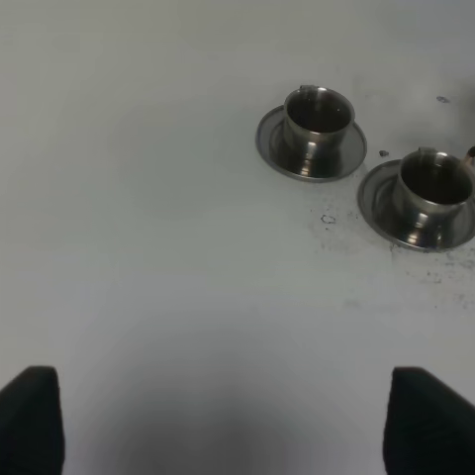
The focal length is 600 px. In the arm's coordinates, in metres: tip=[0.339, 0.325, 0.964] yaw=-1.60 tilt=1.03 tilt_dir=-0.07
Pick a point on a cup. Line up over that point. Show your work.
Cup: pixel (433, 180)
Going straight down, the gripper lands: below the picture
Error right in the picture ≈ 0.184 m
Error up in the picture ≈ 0.259 m
Picture right, in the arm's axes = (cos(yaw), sin(yaw)) = (cos(-1.60), sin(-1.60)) = (-0.029, -1.000)
Picture up, in the arm's axes = (-sin(yaw), cos(yaw)) = (1.000, -0.029)
Move = error right × picture right + error up × picture up = 0.184 × (-0.029, -1.000) + 0.259 × (1.000, -0.029) = (0.254, -0.192) m
Goal = tip + move = (0.339, 0.325) + (0.254, -0.192) = (0.593, 0.133) m
Length of the move = √(0.254² + (-0.192)²) = 0.318 m
Lined up already (within 0.02 m)? 0.318 ≥ 0.02, so no
